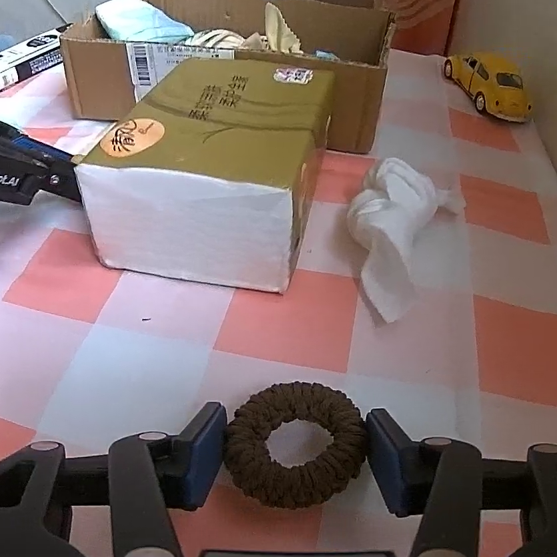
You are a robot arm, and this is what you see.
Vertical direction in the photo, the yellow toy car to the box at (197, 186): down.
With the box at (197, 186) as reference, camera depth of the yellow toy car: farther.
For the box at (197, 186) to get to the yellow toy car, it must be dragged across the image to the right.
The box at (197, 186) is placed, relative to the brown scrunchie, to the left in this shot.
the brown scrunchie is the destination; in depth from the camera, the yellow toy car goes closer
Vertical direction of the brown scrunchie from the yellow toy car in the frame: down
